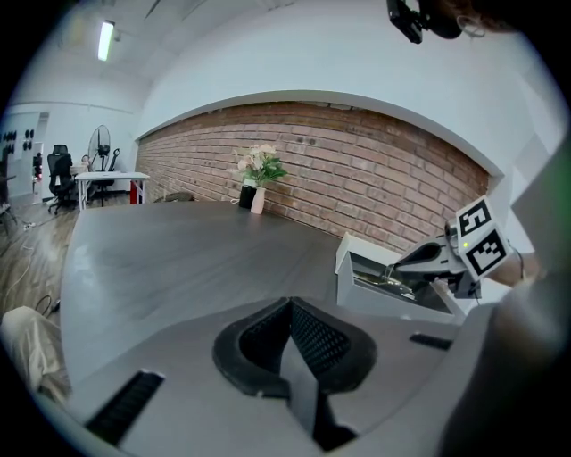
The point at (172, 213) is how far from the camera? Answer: I'd estimate 36.3 cm.
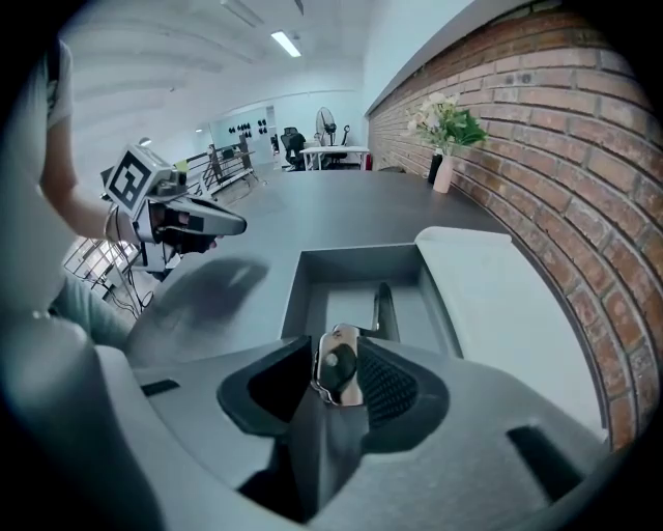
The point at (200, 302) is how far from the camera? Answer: I'd estimate 17.7 cm.
